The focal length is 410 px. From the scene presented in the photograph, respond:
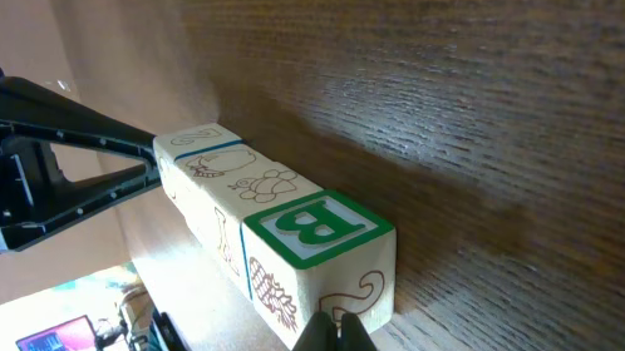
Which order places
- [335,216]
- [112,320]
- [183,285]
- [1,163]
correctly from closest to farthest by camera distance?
[335,216] < [1,163] < [183,285] < [112,320]

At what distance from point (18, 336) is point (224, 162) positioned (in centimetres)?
276.5

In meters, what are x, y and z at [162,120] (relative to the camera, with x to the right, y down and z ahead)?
(-0.104, -0.038, 0.290)

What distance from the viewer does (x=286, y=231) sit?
10.4 cm

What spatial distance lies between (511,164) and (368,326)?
2.36 inches

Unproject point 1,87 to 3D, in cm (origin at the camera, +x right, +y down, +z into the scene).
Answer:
(-12.8, -3.7, 17.4)

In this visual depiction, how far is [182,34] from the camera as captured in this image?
20.3 centimetres

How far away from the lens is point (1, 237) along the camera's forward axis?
17.2 centimetres

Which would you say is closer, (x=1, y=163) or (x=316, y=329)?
(x=316, y=329)

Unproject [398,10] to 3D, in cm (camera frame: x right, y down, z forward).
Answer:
(1.8, -3.4, 8.3)

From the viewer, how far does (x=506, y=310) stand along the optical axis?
79 mm

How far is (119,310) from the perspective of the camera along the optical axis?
243.1 cm

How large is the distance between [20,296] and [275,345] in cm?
88.9

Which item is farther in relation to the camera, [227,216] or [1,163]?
[1,163]

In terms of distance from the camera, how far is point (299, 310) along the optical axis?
93 millimetres

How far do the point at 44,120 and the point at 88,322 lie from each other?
2.605 meters

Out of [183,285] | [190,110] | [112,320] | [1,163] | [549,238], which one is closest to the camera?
[549,238]

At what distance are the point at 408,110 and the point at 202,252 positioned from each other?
0.790ft

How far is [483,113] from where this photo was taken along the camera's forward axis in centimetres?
7.3

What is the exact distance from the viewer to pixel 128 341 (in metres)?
2.123

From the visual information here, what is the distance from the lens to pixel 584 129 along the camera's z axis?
0.193 feet

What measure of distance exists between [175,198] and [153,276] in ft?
1.644
